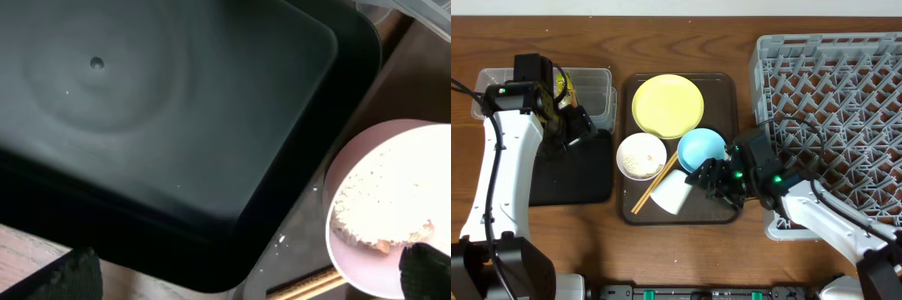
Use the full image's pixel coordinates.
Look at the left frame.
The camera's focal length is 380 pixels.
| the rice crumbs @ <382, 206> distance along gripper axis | 14 centimeters |
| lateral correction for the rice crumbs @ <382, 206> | right |
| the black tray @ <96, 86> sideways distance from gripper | 9 centimeters left |
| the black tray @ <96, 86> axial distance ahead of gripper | 14 centimeters |
